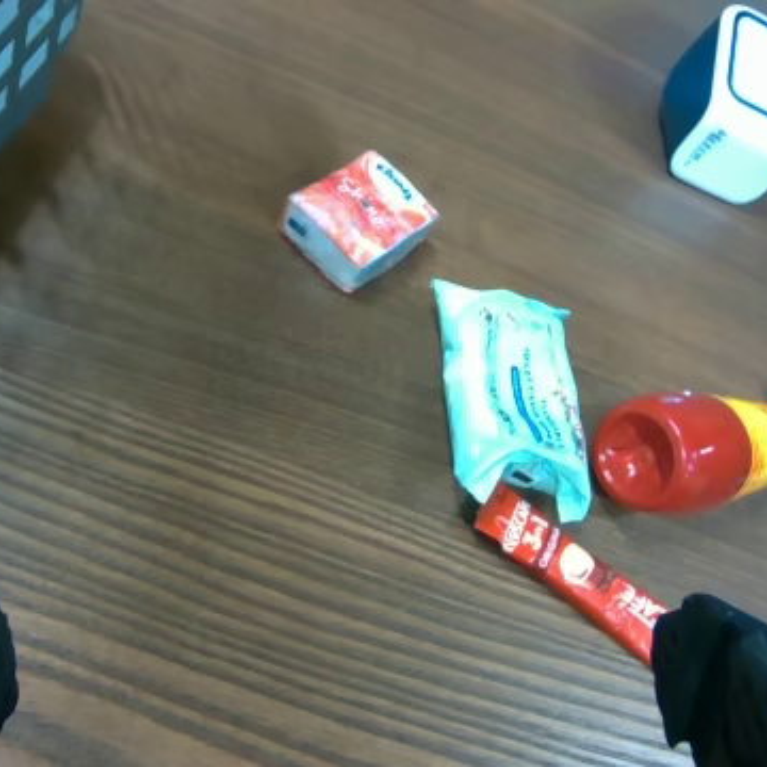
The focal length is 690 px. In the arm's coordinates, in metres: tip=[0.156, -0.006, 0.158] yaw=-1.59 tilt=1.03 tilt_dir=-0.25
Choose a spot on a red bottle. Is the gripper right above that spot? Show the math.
Red bottle: at (691, 448)
Going straight down, the gripper lands at: (155, 722)
Offset right in the image ≈ 0.219 m
Offset up in the image ≈ 0.119 m
Image right, in the arm's axes = (cos(yaw), sin(yaw)) = (cos(-1.59), sin(-1.59)) = (-0.019, -1.000)
Image up, in the arm's axes = (-sin(yaw), cos(yaw)) = (1.000, -0.019)
Move = offset right × image right + offset up × image up = 0.219 × (-0.019, -1.000) + 0.119 × (1.000, -0.019) = (0.115, -0.221) m
New position = tip + move = (0.156, -0.006) + (0.115, -0.221) = (0.271, -0.227) m
Distance to move = √(0.115² + (-0.221)²) = 0.249 m
Lined up (within 0.02 m)? 0.249 ≥ 0.02, so no
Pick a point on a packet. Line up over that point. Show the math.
Packet: at (516, 427)
Going straight down, the gripper lands at: (155, 722)
Offset right in the image ≈ 0.137 m
Offset up in the image ≈ 0.124 m
Image right, in the arm's axes = (cos(yaw), sin(yaw)) = (cos(-1.59), sin(-1.59)) = (-0.019, -1.000)
Image up, in the arm's axes = (-sin(yaw), cos(yaw)) = (1.000, -0.019)
Move = offset right × image right + offset up × image up = 0.137 × (-0.019, -1.000) + 0.124 × (1.000, -0.019) = (0.121, -0.139) m
New position = tip + move = (0.156, -0.006) + (0.121, -0.139) = (0.277, -0.145) m
Distance to move = √(0.121² + (-0.139)²) = 0.184 m
Lined up before the move (within 0.02 m)? 0.184 ≥ 0.02, so no
